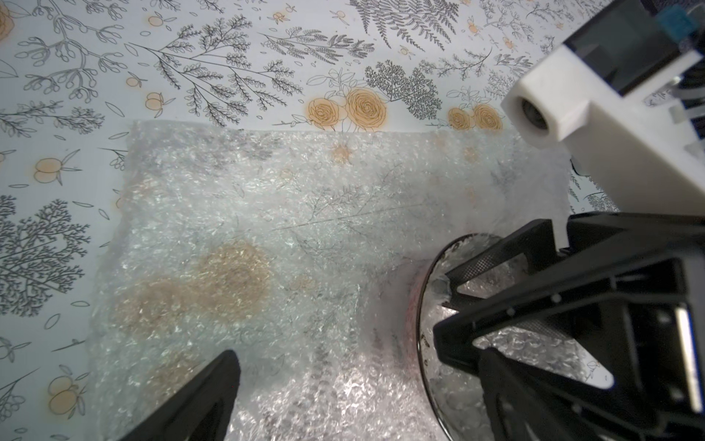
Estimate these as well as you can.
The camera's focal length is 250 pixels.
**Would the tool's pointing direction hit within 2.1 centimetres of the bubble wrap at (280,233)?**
No.

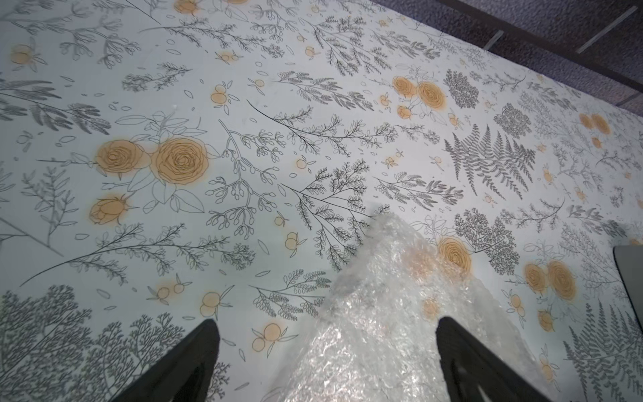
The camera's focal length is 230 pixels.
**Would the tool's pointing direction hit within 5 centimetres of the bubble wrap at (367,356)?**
No.

